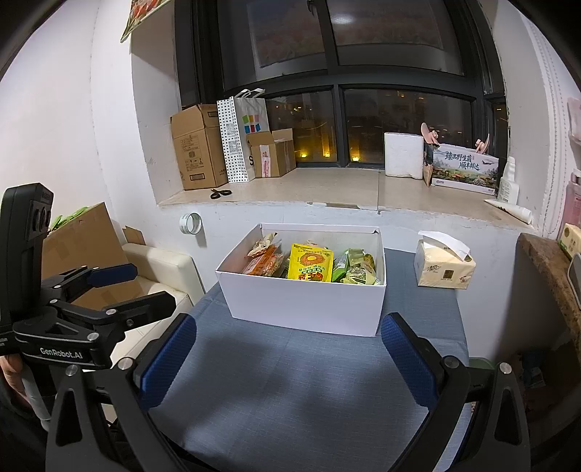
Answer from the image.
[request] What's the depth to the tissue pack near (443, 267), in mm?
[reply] 390 millimeters
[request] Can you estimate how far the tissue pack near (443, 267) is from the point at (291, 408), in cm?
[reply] 39.9 centimeters
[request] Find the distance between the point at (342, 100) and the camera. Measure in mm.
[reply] 851 millimeters
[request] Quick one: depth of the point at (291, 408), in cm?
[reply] 26.4 centimeters
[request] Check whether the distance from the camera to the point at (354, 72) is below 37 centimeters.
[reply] no
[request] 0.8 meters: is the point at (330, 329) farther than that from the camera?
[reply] no
